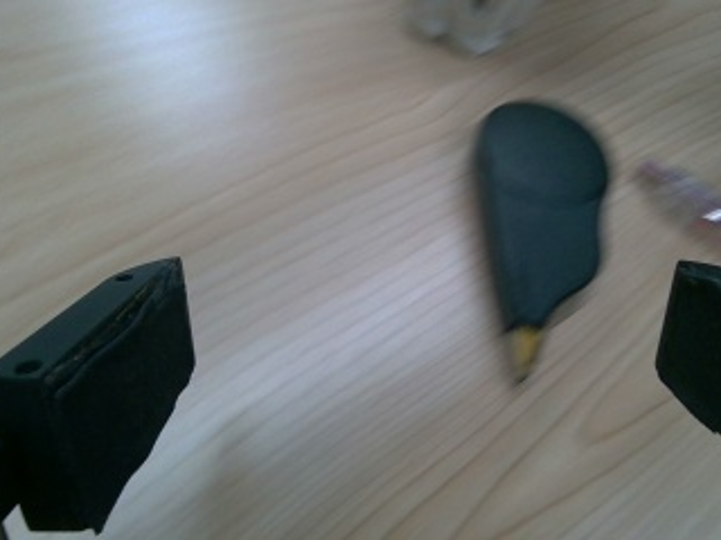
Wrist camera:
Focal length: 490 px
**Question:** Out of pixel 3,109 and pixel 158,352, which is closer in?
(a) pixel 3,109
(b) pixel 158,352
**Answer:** b

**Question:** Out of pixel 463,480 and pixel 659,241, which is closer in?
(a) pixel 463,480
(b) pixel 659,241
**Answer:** a

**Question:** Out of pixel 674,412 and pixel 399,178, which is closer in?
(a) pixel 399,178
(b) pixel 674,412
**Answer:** b

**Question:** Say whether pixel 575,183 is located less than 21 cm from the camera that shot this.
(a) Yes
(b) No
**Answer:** a

